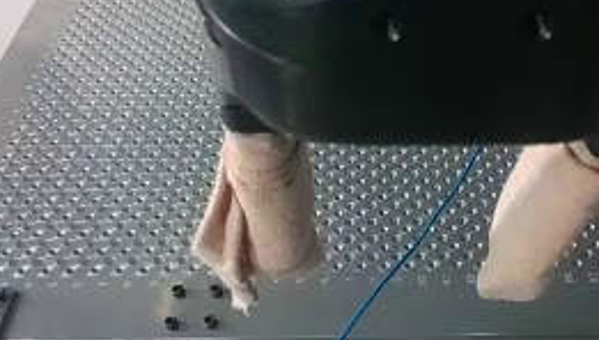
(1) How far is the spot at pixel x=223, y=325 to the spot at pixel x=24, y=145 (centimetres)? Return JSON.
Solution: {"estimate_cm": 31.4}
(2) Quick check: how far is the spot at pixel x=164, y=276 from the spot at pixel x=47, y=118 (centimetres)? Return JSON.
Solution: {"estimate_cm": 26.4}
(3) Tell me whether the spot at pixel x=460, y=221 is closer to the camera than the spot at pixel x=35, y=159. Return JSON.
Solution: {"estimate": true}
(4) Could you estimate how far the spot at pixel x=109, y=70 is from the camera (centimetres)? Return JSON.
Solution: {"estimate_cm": 81.3}
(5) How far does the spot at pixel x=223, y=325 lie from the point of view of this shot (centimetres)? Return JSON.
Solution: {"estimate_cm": 55.1}
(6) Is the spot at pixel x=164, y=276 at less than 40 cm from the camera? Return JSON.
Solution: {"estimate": false}
